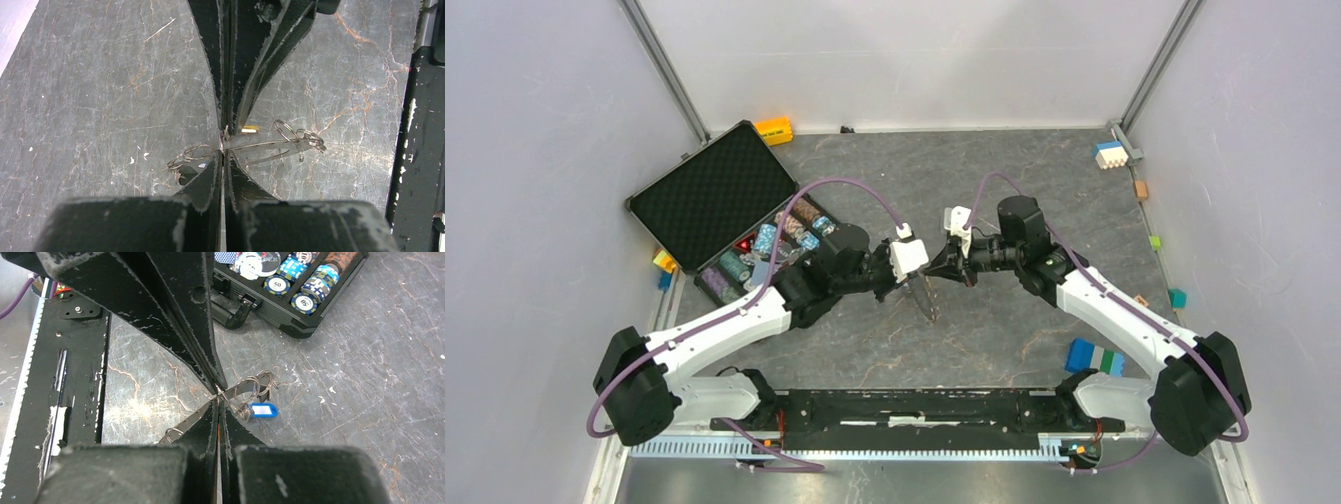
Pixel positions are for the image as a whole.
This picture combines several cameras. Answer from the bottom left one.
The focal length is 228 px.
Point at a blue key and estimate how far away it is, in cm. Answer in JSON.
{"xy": [262, 410], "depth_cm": 31.9}
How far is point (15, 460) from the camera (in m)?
0.307
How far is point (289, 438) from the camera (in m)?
0.323
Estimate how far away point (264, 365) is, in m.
0.365
